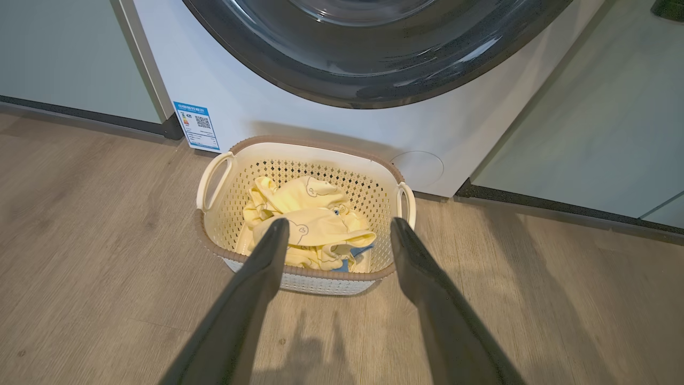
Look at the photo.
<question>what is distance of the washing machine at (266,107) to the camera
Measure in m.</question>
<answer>The washing machine at (266,107) sits about 0.469 m away.</answer>
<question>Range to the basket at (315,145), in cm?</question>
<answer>46.7 cm or so.</answer>
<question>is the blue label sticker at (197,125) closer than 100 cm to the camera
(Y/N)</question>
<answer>Y.</answer>
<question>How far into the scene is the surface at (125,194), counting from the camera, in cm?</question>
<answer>52.3 cm from the camera.</answer>
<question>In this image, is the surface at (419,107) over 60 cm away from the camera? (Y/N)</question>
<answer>N.</answer>
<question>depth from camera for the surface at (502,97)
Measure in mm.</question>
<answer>That's 395 mm.</answer>
